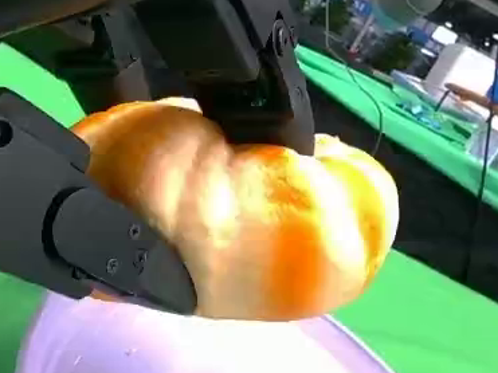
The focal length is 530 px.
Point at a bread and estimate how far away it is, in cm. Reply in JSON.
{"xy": [281, 232], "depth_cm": 12.8}
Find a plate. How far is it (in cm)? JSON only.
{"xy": [104, 366], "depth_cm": 20.8}
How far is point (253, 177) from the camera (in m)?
0.132
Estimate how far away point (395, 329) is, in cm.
36.5
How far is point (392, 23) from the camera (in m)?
1.601
